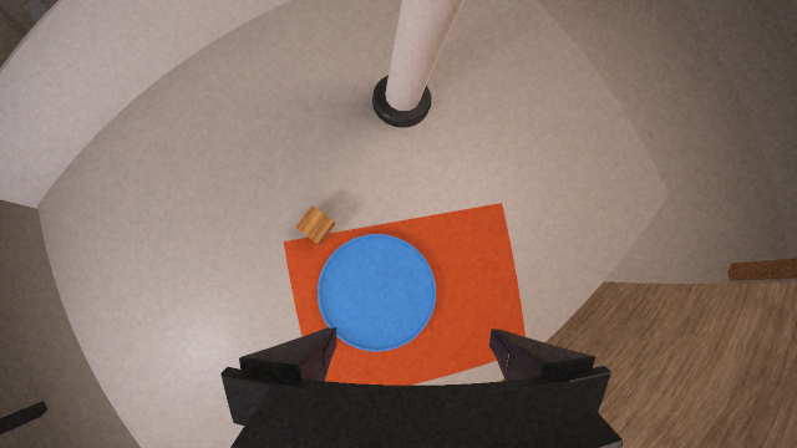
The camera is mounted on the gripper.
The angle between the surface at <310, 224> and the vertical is 90°.
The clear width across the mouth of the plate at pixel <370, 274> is 6.1 in.
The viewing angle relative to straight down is 10°.
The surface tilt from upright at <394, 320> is 90°.
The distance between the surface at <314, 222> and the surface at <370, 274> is 4.1 in.
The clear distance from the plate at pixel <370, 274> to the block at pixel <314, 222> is 0.8 in.
